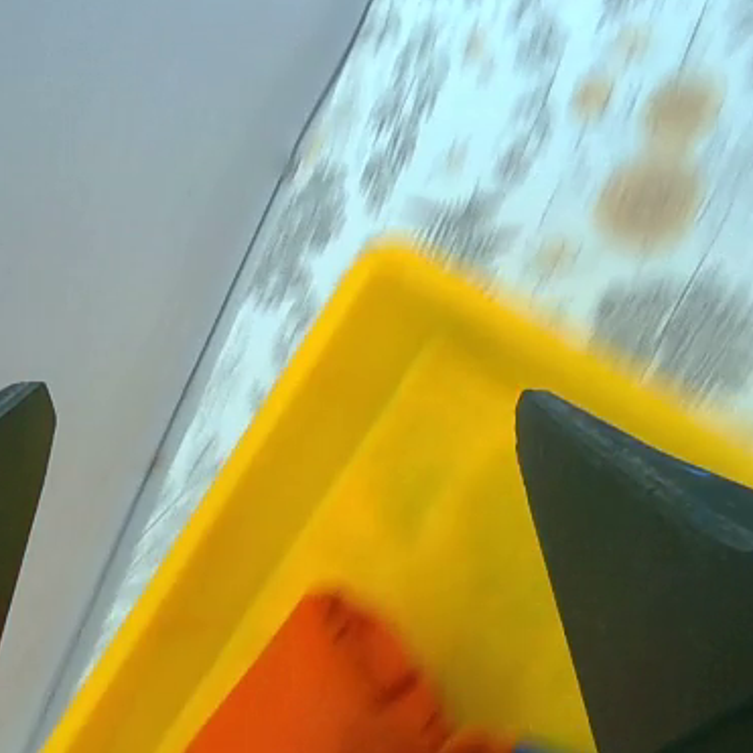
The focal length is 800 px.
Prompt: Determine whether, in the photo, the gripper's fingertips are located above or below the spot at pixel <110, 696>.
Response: Above

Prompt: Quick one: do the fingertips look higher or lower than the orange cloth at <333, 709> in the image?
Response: Higher

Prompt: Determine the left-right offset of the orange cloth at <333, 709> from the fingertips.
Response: Right: 1.7 cm

